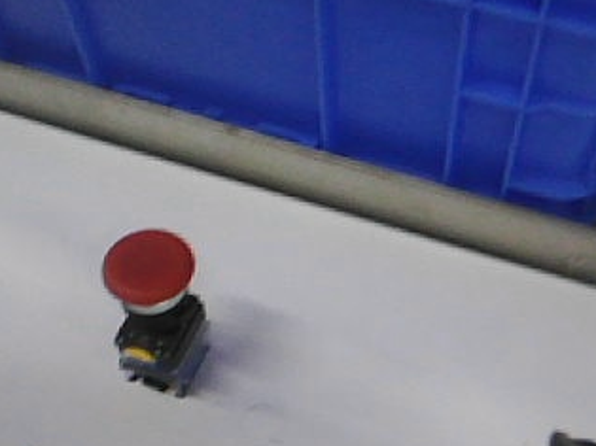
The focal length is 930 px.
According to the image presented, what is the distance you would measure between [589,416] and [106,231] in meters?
0.254

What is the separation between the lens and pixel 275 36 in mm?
427

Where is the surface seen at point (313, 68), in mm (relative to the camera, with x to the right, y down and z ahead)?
(7, -71, 434)

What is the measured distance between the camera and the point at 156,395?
1.385 ft

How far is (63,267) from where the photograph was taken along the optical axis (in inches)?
18.63

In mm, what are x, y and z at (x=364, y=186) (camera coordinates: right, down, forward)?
(33, -19, 473)

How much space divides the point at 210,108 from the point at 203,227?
0.064 m

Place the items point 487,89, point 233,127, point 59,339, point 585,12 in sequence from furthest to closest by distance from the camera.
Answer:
point 233,127 > point 59,339 > point 487,89 > point 585,12

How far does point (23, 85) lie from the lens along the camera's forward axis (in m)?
0.528

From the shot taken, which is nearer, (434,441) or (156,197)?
(434,441)

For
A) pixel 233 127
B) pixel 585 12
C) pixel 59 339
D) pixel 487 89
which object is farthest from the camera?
pixel 233 127

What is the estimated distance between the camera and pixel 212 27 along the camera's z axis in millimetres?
439

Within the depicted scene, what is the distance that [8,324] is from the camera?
452 millimetres

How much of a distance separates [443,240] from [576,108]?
0.375ft

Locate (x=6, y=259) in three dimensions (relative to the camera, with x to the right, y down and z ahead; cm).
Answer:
(-15.0, 1.9, 47.7)

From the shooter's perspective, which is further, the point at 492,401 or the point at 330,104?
the point at 330,104

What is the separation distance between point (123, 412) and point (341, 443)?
9.9cm

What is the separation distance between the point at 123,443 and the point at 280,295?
0.105m

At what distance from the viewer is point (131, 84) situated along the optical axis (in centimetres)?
50.8

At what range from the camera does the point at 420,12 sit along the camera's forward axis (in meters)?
0.376

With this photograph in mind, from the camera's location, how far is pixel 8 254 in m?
0.480

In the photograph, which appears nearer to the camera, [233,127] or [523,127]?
[523,127]

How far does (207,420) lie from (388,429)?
8.1cm
